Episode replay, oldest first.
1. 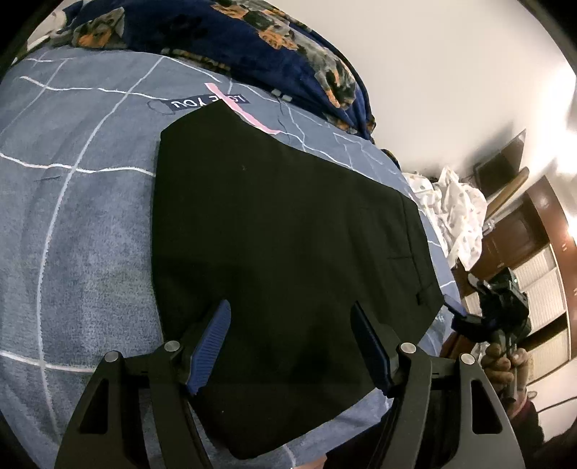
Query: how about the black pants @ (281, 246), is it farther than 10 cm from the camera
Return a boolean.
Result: True
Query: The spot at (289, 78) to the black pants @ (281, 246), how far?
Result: The distance is about 33.9 cm.
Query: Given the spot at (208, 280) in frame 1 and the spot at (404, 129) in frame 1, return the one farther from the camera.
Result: My answer is the spot at (404, 129) in frame 1.
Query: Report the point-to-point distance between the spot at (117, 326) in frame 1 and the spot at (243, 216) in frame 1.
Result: That's roughly 9.8 cm.
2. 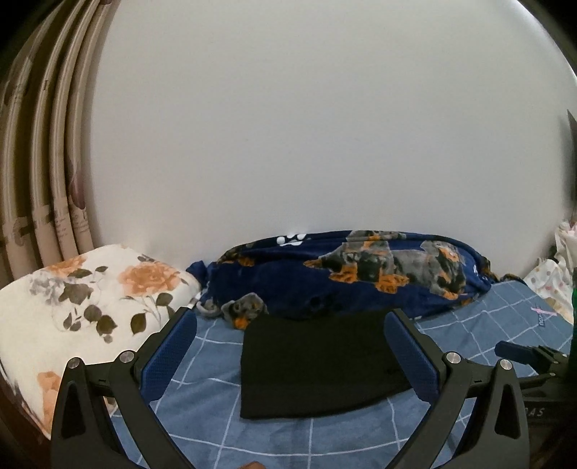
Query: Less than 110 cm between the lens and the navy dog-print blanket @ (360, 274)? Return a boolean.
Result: True
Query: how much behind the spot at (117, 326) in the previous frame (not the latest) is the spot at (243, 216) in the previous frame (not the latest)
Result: The spot at (243, 216) in the previous frame (not the latest) sits 5.8 cm further back.
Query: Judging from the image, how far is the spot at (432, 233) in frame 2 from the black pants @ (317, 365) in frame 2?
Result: Approximately 49.2 cm.
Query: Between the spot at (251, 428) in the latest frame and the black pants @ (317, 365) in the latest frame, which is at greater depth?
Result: The black pants @ (317, 365) in the latest frame is the farther one.
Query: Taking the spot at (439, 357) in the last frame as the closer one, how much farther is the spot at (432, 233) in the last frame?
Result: Approximately 48.9 cm.
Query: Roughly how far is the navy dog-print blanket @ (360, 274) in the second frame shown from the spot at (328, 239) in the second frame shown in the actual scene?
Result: ~13.8 cm
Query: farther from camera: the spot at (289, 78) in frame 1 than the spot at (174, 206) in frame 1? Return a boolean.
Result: True
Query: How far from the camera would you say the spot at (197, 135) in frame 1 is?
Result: Around 13.7 cm.
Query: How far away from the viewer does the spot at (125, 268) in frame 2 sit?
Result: 46.9 cm or so.
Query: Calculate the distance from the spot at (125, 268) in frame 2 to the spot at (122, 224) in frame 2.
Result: Roughly 21.7 cm in a straight line.
